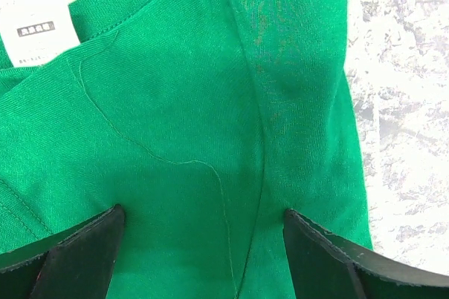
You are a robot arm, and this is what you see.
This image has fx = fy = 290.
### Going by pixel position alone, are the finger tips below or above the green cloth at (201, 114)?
below

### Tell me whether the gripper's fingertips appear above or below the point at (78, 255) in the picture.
above

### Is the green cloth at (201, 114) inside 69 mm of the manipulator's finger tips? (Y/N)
Y

